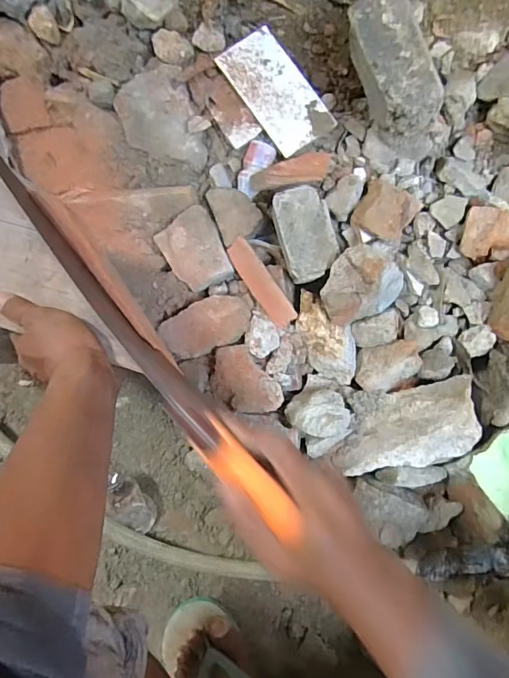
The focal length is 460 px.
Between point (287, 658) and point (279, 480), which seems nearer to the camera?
point (279, 480)

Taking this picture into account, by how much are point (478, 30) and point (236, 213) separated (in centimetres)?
40.0

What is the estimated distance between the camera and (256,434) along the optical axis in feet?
1.20

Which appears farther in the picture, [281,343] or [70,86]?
[70,86]

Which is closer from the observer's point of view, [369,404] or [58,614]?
[58,614]

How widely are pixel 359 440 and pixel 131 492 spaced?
0.30m

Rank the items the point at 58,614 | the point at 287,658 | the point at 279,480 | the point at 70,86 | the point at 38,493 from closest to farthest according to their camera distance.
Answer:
1. the point at 58,614
2. the point at 38,493
3. the point at 279,480
4. the point at 287,658
5. the point at 70,86

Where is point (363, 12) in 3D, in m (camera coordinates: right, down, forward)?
(0.125, -0.372, 0.526)

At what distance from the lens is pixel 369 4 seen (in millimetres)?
525

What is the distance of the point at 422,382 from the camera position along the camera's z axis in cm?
63.9

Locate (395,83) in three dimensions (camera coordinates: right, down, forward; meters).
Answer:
(0.159, -0.288, 0.521)

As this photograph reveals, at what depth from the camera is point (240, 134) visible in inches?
25.29

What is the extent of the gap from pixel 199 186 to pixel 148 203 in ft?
0.24

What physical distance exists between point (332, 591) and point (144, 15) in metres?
0.76

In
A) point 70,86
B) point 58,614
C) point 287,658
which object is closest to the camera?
point 58,614

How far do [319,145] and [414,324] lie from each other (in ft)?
0.92

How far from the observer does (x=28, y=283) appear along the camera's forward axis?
454 millimetres

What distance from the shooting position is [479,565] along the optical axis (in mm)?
540

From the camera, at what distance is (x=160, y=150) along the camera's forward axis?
25.59 inches

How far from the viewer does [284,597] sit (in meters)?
0.62

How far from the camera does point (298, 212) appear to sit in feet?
1.90

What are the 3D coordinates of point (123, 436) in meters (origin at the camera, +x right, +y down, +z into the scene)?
(-0.185, 0.138, 0.652)

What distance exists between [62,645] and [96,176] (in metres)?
0.59
